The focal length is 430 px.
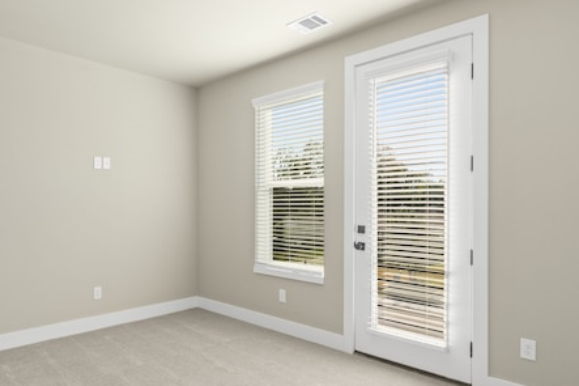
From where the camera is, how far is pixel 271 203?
439 centimetres

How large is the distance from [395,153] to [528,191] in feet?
3.05

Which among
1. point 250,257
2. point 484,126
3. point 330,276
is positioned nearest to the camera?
point 484,126

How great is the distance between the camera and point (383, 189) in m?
3.41

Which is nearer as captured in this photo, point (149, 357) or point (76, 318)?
point (149, 357)

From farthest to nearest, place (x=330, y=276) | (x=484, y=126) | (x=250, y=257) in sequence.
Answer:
(x=250, y=257), (x=330, y=276), (x=484, y=126)

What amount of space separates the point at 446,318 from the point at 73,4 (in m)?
3.45

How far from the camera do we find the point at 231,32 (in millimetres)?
3577

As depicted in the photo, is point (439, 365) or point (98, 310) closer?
point (439, 365)

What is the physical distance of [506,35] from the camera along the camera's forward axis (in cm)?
290

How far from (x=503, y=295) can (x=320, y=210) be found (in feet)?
5.32

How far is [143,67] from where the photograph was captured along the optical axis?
4384 mm

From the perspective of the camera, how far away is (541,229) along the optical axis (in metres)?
2.71

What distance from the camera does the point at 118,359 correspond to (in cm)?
327

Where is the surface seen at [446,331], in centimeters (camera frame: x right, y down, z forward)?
(109, 97, 304)

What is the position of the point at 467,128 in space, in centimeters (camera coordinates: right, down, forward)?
(119, -43, 302)

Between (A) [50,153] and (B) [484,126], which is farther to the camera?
(A) [50,153]

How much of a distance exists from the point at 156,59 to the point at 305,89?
150 centimetres

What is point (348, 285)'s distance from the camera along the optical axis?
11.8 feet

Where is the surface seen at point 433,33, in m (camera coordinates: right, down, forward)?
(1.00, -1.12, 3.19)

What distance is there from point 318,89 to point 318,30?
0.52 metres

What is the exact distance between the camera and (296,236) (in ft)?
13.5

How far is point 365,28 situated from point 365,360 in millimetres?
2662
